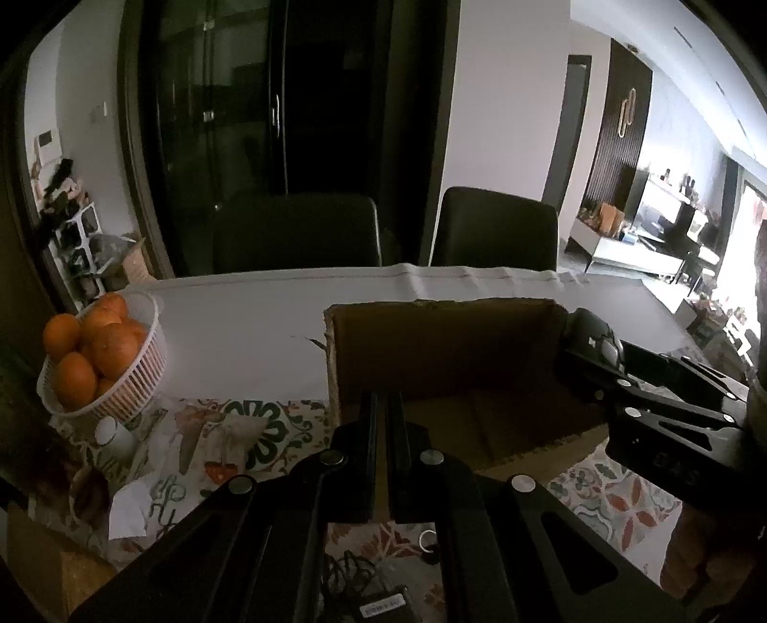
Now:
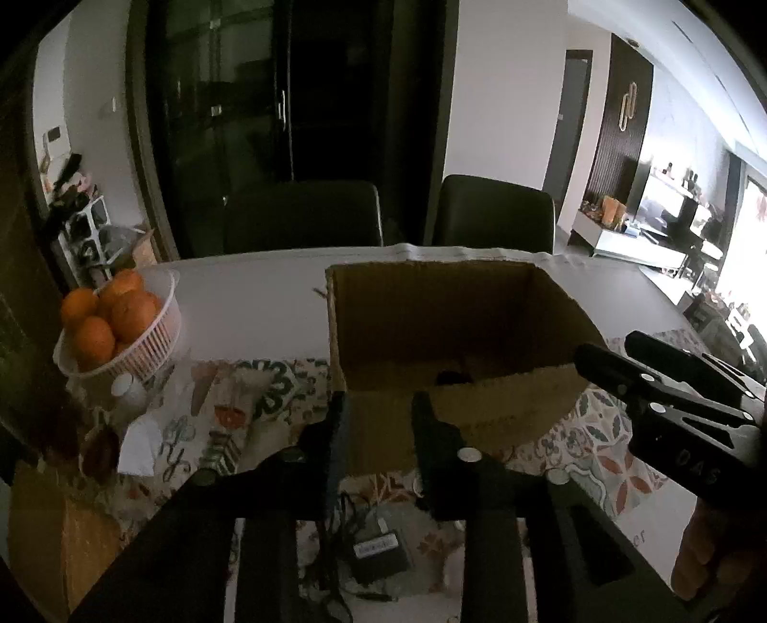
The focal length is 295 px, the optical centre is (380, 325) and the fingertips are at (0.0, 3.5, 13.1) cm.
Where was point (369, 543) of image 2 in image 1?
[376, 604]
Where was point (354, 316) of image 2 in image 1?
[355, 357]
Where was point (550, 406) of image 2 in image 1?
[566, 463]
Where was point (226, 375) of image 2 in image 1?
[215, 426]
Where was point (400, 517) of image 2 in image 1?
[405, 571]
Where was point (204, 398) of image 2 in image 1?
[192, 453]
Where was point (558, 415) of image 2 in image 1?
[571, 465]
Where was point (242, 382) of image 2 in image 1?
[233, 433]
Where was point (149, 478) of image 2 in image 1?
[142, 537]
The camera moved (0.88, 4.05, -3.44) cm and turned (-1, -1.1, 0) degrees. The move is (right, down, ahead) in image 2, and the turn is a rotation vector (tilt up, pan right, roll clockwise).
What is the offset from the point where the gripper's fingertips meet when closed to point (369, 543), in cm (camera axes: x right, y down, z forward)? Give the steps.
Same point in image 1: (376, 604)
Lens distortion: too large to triangulate
Estimated depth ≈ 19.7 cm
Right of the camera ≈ -0.9 cm
Down from the camera ≈ 18.1 cm
Offset = (right, down, depth) − fingertips = (-0.9, 18.1, 19.7) − (0.0, 3.5, 13.1) = (-0.9, 14.6, 6.6) cm
Would closing now pinch that exact spot? no
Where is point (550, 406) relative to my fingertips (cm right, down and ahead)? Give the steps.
Same point in image 1: (566, 463)
Lens distortion: too large to triangulate
Estimated depth ≈ 22.2 cm
Right of the camera ≈ 15.0 cm
Down from the camera ≈ 7.1 cm
Offset = (right, down, depth) − fingertips = (15.0, 7.1, 22.2) − (0.0, 3.5, 13.1) = (15.0, 3.6, 9.1) cm
Would closing now pinch that exact spot? no
